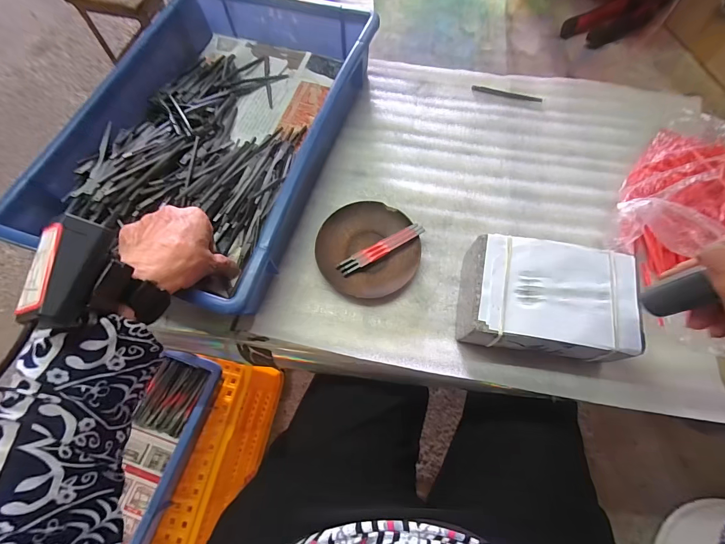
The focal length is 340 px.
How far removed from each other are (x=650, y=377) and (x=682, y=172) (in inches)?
8.91

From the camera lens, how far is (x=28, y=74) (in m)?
1.280

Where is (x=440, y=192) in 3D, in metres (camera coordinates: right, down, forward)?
(0.097, -0.098, 0.425)

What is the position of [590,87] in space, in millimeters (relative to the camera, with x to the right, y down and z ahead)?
(315, -254, 475)

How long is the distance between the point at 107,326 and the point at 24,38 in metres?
1.969

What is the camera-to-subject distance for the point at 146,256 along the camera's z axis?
266 mm

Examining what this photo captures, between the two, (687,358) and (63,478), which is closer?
(63,478)

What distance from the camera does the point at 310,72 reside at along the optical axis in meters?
0.507

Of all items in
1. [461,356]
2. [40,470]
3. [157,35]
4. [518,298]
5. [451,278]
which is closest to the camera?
[40,470]

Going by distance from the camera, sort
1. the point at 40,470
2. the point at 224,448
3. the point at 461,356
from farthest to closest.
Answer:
the point at 224,448 > the point at 461,356 > the point at 40,470

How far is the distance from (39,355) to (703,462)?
1174mm

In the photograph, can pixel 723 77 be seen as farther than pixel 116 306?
Yes

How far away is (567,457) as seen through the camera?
39.4cm

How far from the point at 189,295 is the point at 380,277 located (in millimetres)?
189

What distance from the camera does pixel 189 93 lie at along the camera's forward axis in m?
0.464

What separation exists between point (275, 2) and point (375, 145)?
24.5cm

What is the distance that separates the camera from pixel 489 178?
16.96 inches

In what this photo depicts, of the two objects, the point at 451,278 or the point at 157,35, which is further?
the point at 157,35

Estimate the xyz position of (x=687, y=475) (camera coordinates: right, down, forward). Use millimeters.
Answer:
(747, 468, 791)

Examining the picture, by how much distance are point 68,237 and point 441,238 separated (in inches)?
13.26

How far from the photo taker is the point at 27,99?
1.245m

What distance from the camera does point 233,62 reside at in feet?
1.673

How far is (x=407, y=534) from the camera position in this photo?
0.277 metres
